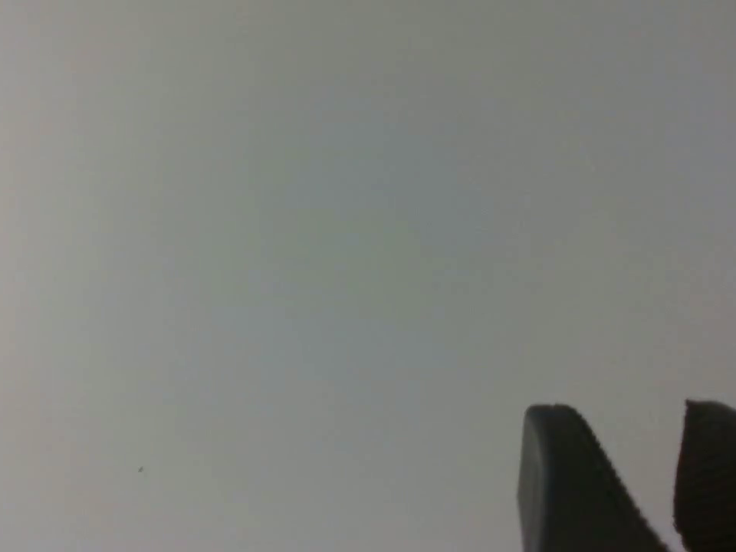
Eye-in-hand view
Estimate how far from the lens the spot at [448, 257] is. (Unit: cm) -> 38.1 centimeters
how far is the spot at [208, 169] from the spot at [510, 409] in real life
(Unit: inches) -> 8.4 inches
